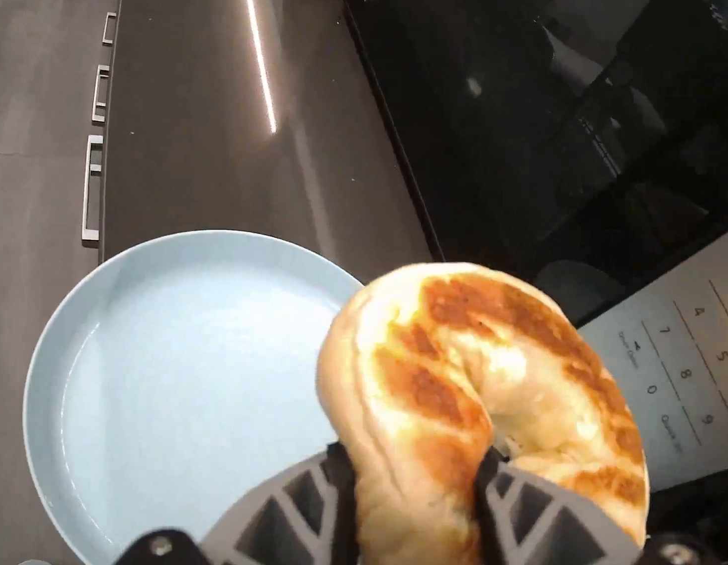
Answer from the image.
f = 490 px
> Is the camera more than 14 cm away from the smooth pale blue plate at pixel <174, 393>?
yes
> Quick one: how much further out is the point at <656, 187> than the point at <724, 343> in cm? Tell me briefly.
by 3.1 cm
> If I'm looking through this camera, how far away is the point at <213, 106> in cm? Tell me briefly.
Roughly 33.5 cm.
> whats closer to the camera the point at <365, 0> or the point at <468, 550>
Tell me briefly.
Closer: the point at <468, 550>
